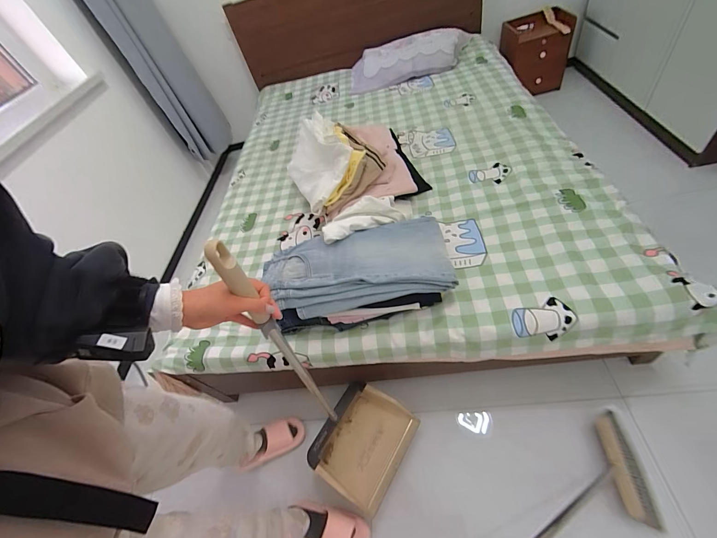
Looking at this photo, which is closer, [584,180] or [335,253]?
[335,253]

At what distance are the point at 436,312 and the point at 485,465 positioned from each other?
1.827ft

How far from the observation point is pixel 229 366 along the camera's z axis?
3.062 ft

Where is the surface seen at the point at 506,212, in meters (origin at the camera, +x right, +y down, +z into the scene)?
(0.490, -0.188, 1.034)

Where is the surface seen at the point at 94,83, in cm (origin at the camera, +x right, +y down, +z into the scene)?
(-123.7, -87.2, 146.6)

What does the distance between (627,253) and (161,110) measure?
7.531 feet

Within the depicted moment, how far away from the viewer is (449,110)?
1.577m

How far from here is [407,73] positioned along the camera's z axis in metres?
1.888

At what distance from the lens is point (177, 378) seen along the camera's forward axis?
104.0 centimetres

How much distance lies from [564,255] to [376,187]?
0.628 metres

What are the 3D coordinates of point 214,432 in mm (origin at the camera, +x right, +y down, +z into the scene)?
(-309, 352, 673)

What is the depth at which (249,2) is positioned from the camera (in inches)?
74.51

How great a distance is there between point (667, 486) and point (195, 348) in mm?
1510

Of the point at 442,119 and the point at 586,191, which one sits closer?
the point at 586,191

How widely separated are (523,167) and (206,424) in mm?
1255

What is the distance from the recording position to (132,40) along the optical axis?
1573mm

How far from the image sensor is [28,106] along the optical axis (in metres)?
1.438

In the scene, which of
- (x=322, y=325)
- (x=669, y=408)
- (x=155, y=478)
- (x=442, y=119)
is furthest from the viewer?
(x=442, y=119)

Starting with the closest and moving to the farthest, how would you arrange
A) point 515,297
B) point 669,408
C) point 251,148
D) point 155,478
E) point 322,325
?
point 155,478 < point 515,297 < point 322,325 < point 669,408 < point 251,148

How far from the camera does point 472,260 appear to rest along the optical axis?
945 mm

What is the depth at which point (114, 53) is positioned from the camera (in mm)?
1561

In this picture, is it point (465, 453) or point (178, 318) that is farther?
point (465, 453)

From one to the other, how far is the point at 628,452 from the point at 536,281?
546mm
